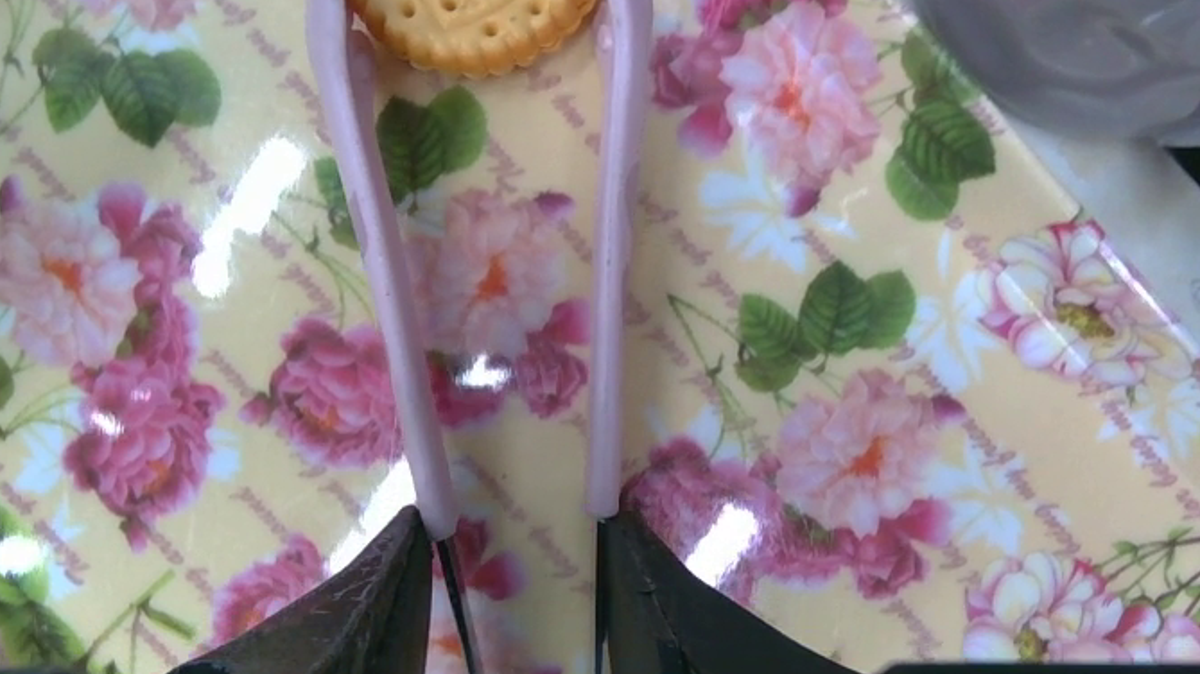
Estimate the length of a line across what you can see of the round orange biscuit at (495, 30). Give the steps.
Real size ≈ 3.7 cm
Edge pixels: (370, 30), (574, 30)
Size in pixels = 574 − 370 = 204 px
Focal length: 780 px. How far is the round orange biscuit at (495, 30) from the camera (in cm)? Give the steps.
Distance from the camera = focal length × real size / size in pixels = 780 × 3.7 / 204 = 14.1 cm
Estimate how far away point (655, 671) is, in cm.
8.4
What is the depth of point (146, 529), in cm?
15.5
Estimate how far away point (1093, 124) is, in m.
0.14
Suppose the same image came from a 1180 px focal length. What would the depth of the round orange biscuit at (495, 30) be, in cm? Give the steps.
Distance from the camera = focal length × real size / size in pixels = 1180 × 3.7 / 204 = 21.4 cm
